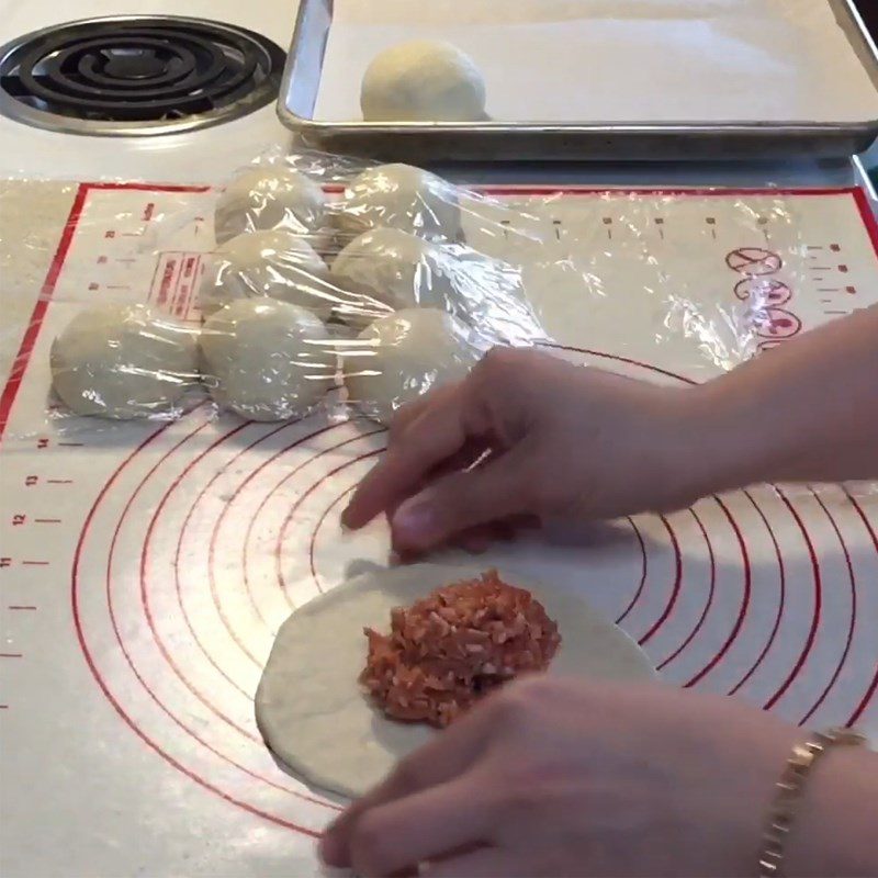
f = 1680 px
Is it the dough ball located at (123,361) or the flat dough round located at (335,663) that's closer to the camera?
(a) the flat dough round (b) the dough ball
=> (a) the flat dough round
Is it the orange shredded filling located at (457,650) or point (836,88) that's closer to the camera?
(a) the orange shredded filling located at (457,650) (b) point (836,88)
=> (a) the orange shredded filling located at (457,650)
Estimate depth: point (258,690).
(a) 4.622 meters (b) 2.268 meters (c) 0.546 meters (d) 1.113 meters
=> (c) 0.546 meters
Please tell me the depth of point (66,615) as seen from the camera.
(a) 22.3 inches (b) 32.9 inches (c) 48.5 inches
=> (a) 22.3 inches
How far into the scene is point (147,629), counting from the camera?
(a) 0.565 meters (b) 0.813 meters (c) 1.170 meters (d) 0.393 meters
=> (a) 0.565 meters
